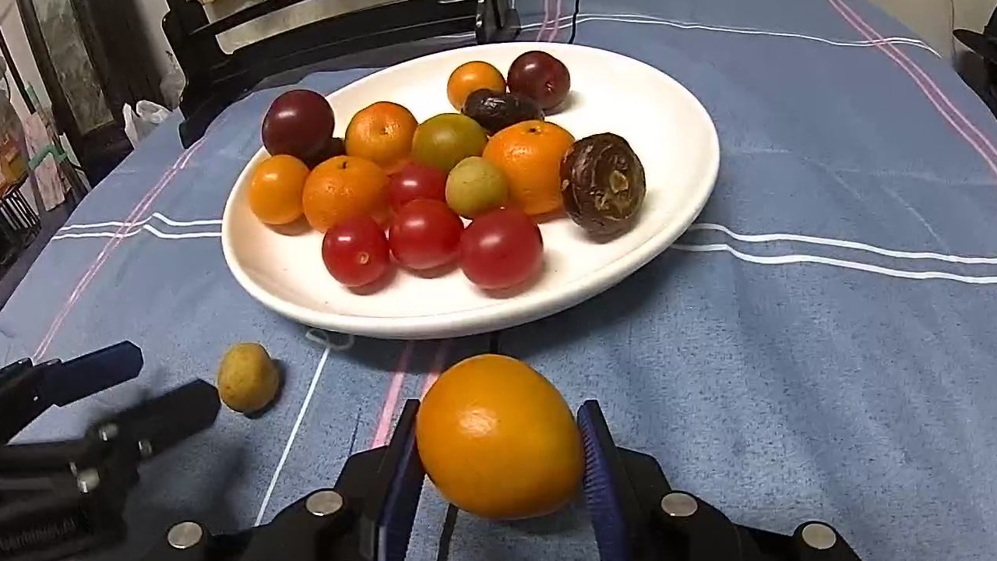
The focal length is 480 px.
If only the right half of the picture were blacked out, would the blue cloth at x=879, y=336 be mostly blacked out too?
yes

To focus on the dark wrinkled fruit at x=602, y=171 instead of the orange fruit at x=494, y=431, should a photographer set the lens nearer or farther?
farther

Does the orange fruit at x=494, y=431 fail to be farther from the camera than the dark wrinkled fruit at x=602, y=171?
yes

